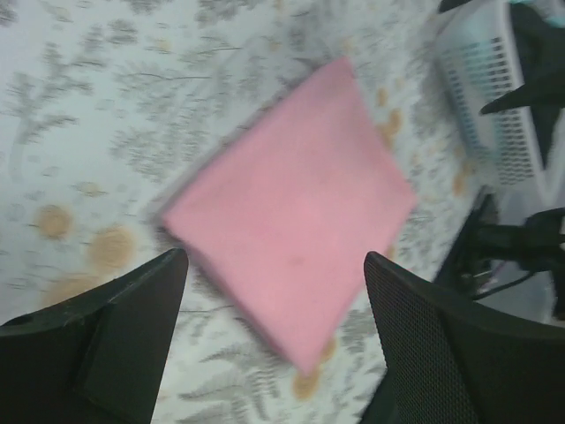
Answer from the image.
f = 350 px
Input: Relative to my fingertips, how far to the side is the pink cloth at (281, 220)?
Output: It's 6 millimeters right.
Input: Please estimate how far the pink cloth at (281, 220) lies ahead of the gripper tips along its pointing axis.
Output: About 111 millimeters along the axis.
